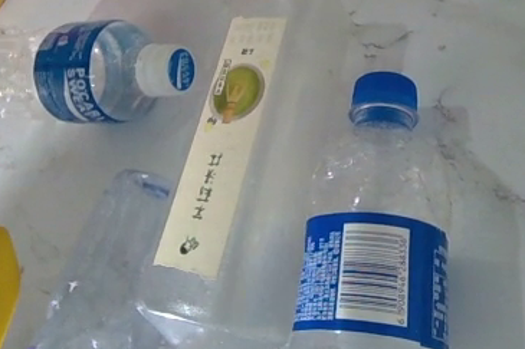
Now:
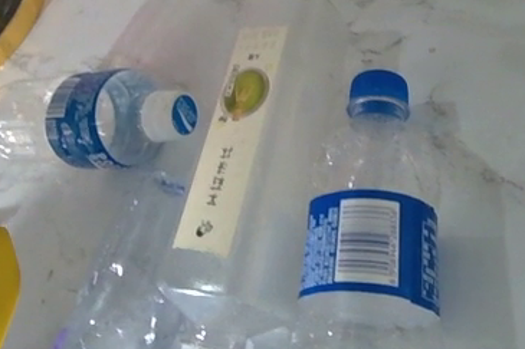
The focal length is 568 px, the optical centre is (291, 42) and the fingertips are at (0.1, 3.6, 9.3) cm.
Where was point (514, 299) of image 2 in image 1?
out of view
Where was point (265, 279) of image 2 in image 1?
[256, 303]
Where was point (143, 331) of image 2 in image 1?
out of view
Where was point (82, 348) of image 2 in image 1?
out of view
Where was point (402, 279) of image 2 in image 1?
[411, 318]
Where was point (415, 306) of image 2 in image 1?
[424, 348]
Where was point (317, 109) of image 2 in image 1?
[315, 111]
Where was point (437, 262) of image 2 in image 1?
[448, 293]
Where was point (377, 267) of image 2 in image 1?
[384, 304]
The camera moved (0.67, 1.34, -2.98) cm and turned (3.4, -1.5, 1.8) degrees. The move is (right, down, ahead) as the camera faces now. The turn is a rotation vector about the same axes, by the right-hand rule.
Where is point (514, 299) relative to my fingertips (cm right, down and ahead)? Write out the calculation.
Match in image 1: out of view, so can't triangulate
Depth ≈ 23.7 cm
Right of the camera ≈ 9.4 cm
Down from the camera ≈ 10.9 cm
From the fingertips = (right, down, depth) - fingertips = (9.4, 10.9, 23.7) - (0.1, 3.6, 9.3) = (9.3, 7.3, 14.4) cm
Would the fingertips close on that exact spot? no
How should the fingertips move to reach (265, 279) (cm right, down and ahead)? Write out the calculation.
Match in image 1: (256, 303)
Lens distortion: small
Corrected for the turn = (256, 303) rotated by (-3.4, 1.5, -1.8) degrees = (279, 345)
Parallax in y = 345 - 279 = 66 px
Pixels from centre = 345 - 42 = 303 px
Depth = (focal length × move down - pixels from centre × move ahead) / parallax = (568 × 1.34 - 303 × (-2.98)) / 66 = (761.12 - (-902.94)) / 66 = 1664.06 / 66 = 25.2 cm
Right of the camera = (x - centre x) × depth / focal length = (265 - 291) × 25.2 / 568 = -1.2 cm
Down from the camera = (y - centre y) × depth / focal length = (279 - 42) × 25.2 / 568 = 10.5 cm
From the fingertips = (right, down, depth) - fingertips = (-1.2, 10.5, 25.2) - (0.1, 3.6, 9.3) = (-1.3, 6.9, 15.9) cm
Would the fingertips close on that exact spot? no
